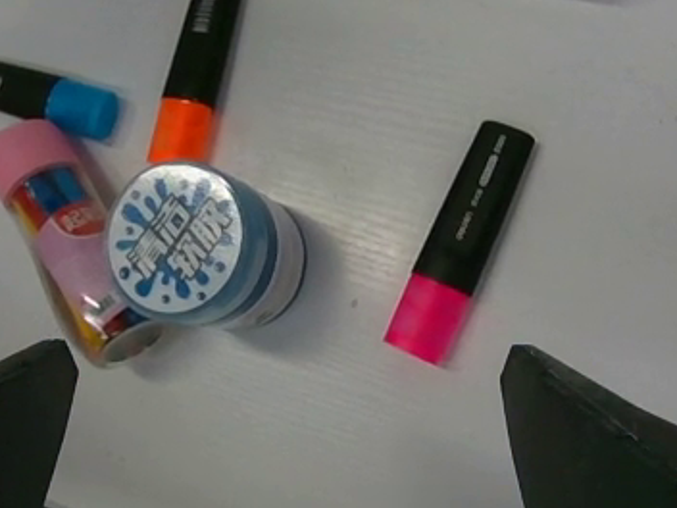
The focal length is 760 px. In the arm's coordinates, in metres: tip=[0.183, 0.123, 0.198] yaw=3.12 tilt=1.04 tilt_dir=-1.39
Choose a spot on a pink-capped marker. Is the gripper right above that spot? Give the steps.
Pink-capped marker: pixel (431, 316)
Where the gripper would land: (438, 363)
Gap right in the image ~ -0.002 m
Gap up in the image ~ 0.019 m
Image right, in the arm's axes = (cos(yaw), sin(yaw)) = (cos(3.12), sin(3.12)) = (-1.000, 0.022)
Image up, in the arm's axes = (-sin(yaw), cos(yaw)) = (-0.022, -1.000)
Move = gap right * image right + gap up * image up = -0.002 * (-1.000, 0.022) + 0.019 * (-0.022, -1.000) = (0.002, -0.019) m
New position = tip + move = (0.183, 0.123) + (0.002, -0.019) = (0.185, 0.104) m
Distance to move = sqrt(0.002**2 + (-0.019)**2) = 0.019 m
Lined up (within 0.02 m)? 0.019 < 0.02, so yes
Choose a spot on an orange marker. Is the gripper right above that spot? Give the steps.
Orange marker: pixel (183, 135)
Where the gripper would land: (438, 363)
Gap right in the image ~ -0.118 m
Gap up in the image ~ 0.106 m
Image right, in the arm's axes = (cos(yaw), sin(yaw)) = (cos(3.12), sin(3.12)) = (-1.000, 0.022)
Image up, in the arm's axes = (-sin(yaw), cos(yaw)) = (-0.022, -1.000)
Move = gap right * image right + gap up * image up = -0.118 * (-1.000, 0.022) + 0.106 * (-0.022, -1.000) = (0.116, -0.109) m
New position = tip + move = (0.183, 0.123) + (0.116, -0.109) = (0.299, 0.014) m
Distance to move = sqrt(0.116**2 + (-0.109)**2) = 0.159 m
Lined up (within 0.02 m)? 0.159 >= 0.02, so no
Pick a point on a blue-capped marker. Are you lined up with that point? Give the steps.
Blue-capped marker: pixel (85, 110)
Where the gripper would land: (438, 363)
Gap right in the image ~ -0.172 m
Gap up in the image ~ 0.123 m
Image right, in the arm's axes = (cos(yaw), sin(yaw)) = (cos(3.12), sin(3.12)) = (-1.000, 0.022)
Image up, in the arm's axes = (-sin(yaw), cos(yaw)) = (-0.022, -1.000)
Move = gap right * image right + gap up * image up = -0.172 * (-1.000, 0.022) + 0.123 * (-0.022, -1.000) = (0.169, -0.127) m
New position = tip + move = (0.183, 0.123) + (0.169, -0.127) = (0.352, -0.004) m
Distance to move = sqrt(0.169**2 + (-0.127)**2) = 0.211 m
Lined up (within 0.02 m)? 0.211 >= 0.02, so no
